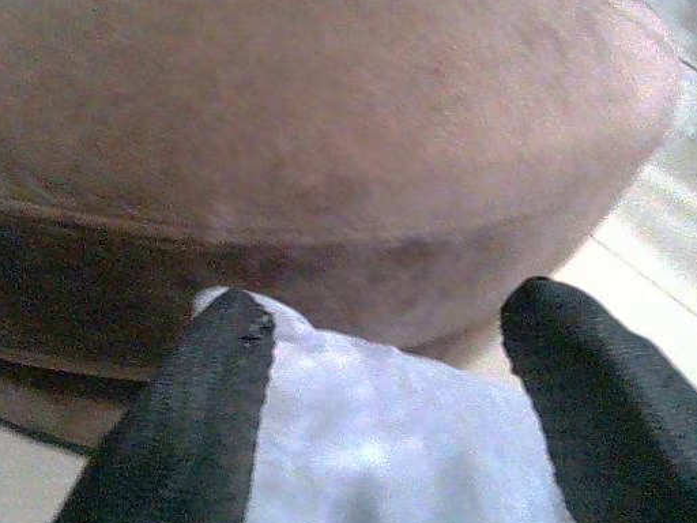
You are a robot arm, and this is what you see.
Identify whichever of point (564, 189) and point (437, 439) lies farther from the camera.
That would be point (564, 189).
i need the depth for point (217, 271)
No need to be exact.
About 11 inches.
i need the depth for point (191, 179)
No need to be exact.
The depth is 10 inches.
